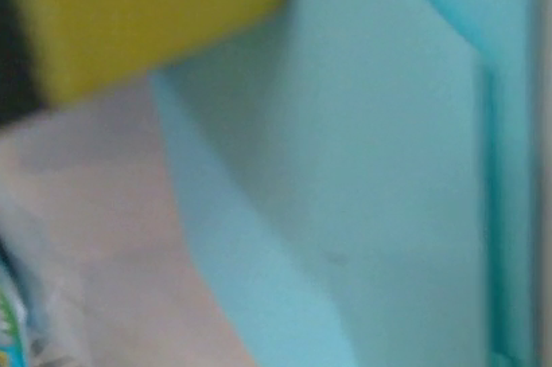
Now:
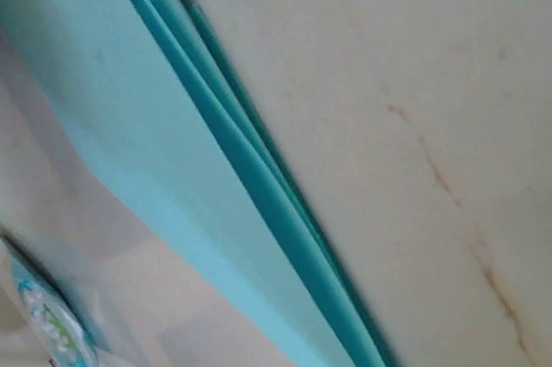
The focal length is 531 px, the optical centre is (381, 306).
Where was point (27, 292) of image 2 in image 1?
out of view
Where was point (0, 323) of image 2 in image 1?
out of view
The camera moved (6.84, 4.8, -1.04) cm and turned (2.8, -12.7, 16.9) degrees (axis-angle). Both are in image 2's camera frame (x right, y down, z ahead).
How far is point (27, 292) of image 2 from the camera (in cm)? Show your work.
In image 1: out of view, so can't triangulate
Estimated depth ≈ 29.9 cm
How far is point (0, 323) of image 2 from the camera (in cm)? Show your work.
In image 1: out of view, so can't triangulate
Estimated depth ≈ 62.3 cm
